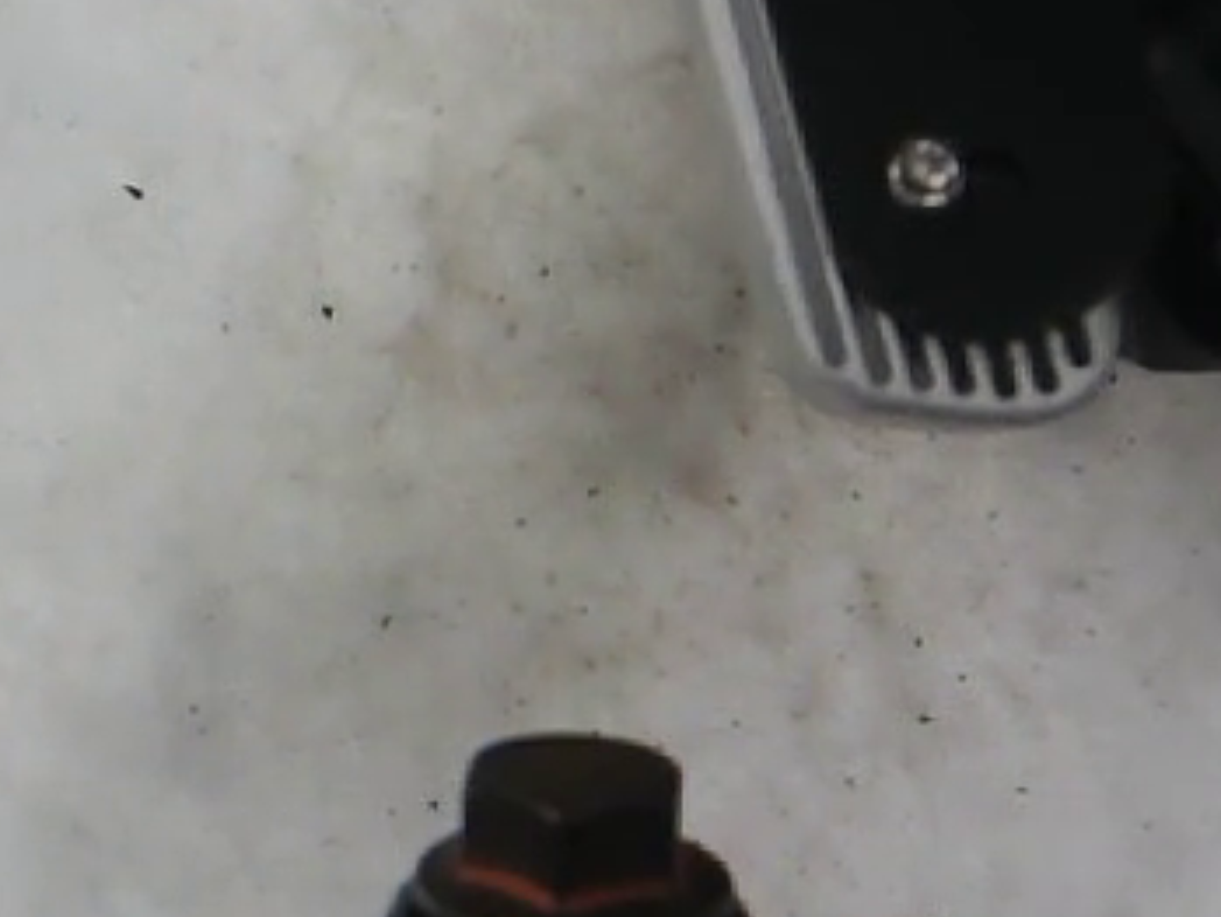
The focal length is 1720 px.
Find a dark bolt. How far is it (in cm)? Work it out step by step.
Position in the image: (568, 817)
Endpoints: (463, 822), (676, 822)
Span in pixels = 676 - 463 = 213 px
Actual span ~ 1.3 cm
Depth = focal length * actual span / span in pixels = 1720 * 1.3 / 213 = 10.5 cm
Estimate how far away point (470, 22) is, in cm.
26.4
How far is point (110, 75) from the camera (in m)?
0.26
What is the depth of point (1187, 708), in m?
0.25
